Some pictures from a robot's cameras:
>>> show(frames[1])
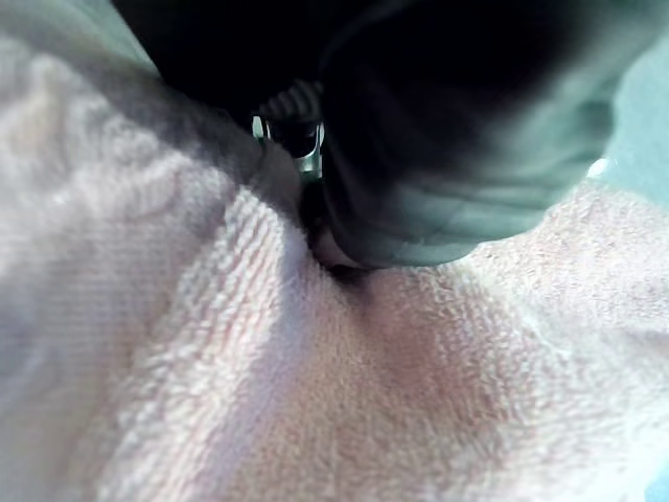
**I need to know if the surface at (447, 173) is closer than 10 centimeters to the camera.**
yes

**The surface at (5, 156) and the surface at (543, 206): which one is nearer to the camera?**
the surface at (543, 206)

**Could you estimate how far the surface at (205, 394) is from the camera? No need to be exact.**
8 centimeters

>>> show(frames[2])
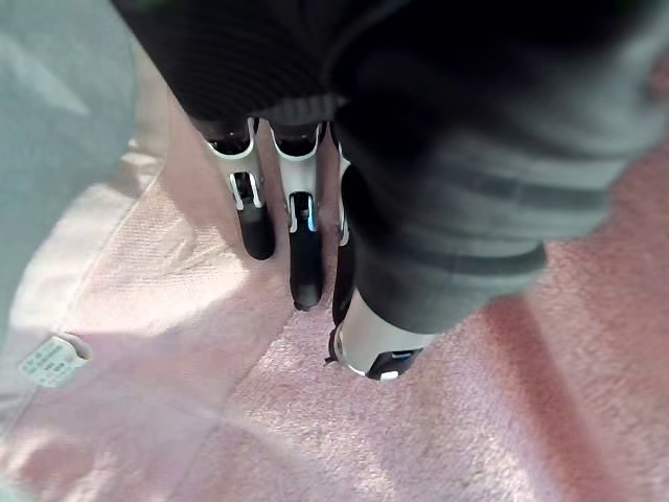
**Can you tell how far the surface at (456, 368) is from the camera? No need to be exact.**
13 centimeters

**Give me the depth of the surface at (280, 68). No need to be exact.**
6 centimeters

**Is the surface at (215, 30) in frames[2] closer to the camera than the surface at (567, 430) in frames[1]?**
yes

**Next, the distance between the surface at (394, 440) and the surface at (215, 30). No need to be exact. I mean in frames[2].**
15 centimeters

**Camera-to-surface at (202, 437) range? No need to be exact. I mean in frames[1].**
8 centimeters

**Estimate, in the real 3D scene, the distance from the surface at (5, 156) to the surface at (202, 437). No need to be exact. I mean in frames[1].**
10 centimeters

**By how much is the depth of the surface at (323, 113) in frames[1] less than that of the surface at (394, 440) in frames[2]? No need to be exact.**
6 centimeters

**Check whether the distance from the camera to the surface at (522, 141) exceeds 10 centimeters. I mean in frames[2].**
no

